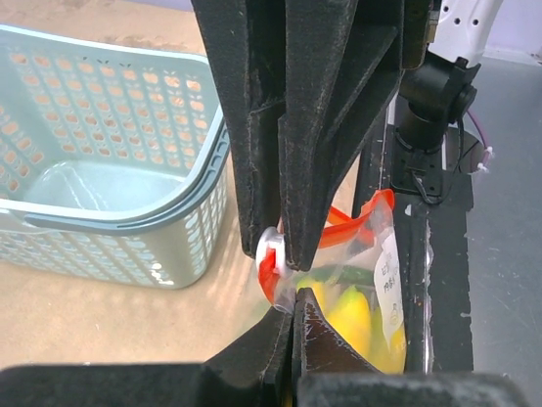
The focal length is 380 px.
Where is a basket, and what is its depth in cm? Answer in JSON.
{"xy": [113, 138], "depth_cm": 44.8}
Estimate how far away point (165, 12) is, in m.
0.691
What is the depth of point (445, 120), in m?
0.475
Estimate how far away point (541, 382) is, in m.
0.385
